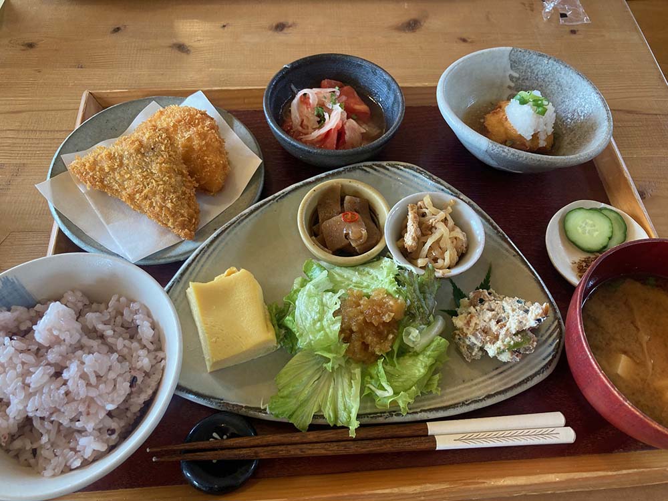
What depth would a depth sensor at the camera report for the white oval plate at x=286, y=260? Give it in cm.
40
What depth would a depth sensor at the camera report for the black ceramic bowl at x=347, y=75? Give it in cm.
47
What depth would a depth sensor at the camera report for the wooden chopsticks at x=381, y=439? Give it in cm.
34
